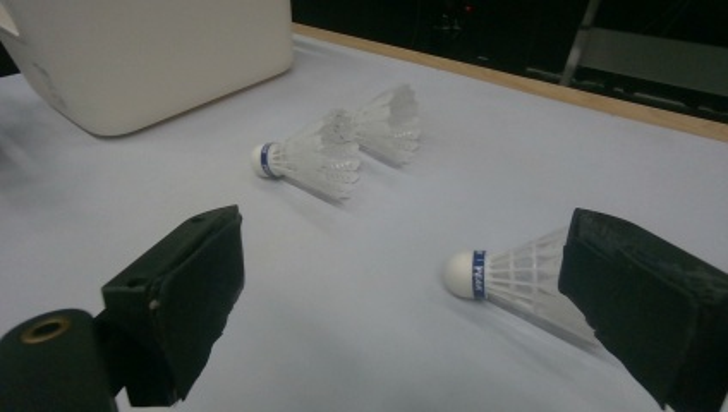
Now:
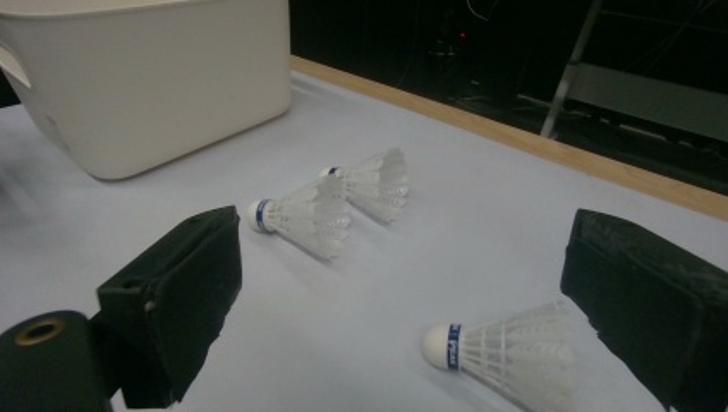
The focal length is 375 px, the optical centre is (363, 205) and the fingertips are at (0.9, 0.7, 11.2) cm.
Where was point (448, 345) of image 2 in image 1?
[474, 271]
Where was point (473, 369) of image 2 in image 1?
[500, 294]
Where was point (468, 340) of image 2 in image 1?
[494, 263]
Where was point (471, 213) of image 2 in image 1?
[488, 154]
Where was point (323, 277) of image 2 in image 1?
[334, 217]
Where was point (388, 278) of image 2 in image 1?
[404, 217]
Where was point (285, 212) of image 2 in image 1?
[291, 154]
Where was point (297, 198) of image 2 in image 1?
[303, 140]
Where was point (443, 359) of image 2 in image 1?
[469, 286]
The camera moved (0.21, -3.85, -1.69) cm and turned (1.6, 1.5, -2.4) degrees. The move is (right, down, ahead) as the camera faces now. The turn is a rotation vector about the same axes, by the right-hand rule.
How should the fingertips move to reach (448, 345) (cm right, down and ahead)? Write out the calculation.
Match in image 1: (474, 271)
Lens distortion: small
Without the rotation = (474, 271) rotated by (-1.6, -1.5, 2.4) degrees = (461, 286)
Disparity in y = 286 − 345 = -59 px
Pixels from centre = 286 − 205 = 81 px
Depth = (focal length × move down − pixels from centre × move ahead) / disparity = (375 × (-3.85) − 81 × (-1.69)) / (-59) = (-1443.75 − (-136.89)) / (-59) = -1306.86 / (-59) = 22.2 cm
Right of the camera = (x − centre x) × depth / focal length = (448 − 363) × 22.2 / 375 = 5.0 cm
Down from the camera = (y − centre y) × depth / focal length = (345 − 205) × 22.2 / 375 = 8.3 cm
From the fingertips = (right, down, depth) − fingertips = (5.0, 8.3, 22.2) − (0.9, 0.7, 11.2) = (4.1, 7.6, 11.0) cm
Would the fingertips close on that exact spot? no
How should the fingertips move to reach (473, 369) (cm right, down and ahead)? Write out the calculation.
Match in image 1: (500, 294)
Lens distortion: small
Without the rotation = (500, 294) rotated by (-1.6, -1.5, 2.4) degrees = (486, 310)
Disparity in y = 310 − 369 = -59 px
Pixels from centre = 310 − 205 = 105 px
Depth = (focal length × move down − pixels from centre × move ahead) / disparity = (375 × (-3.85) − 105 × (-1.69)) / (-59) = (-1443.75 − (-177.45)) / (-59) = -1266.3 / (-59) = 21.5 cm
Right of the camera = (x − centre x) × depth / focal length = (473 − 363) × 21.5 / 375 = 6.3 cm
Down from the camera = (y − centre y) × depth / focal length = (369 − 205) × 21.5 / 375 = 9.4 cm
From the fingertips = (right, down, depth) − fingertips = (6.3, 9.4, 21.5) − (0.9, 0.7, 11.2) = (5.4, 8.7, 10.3) cm
Would the fingertips close on that exact spot? no
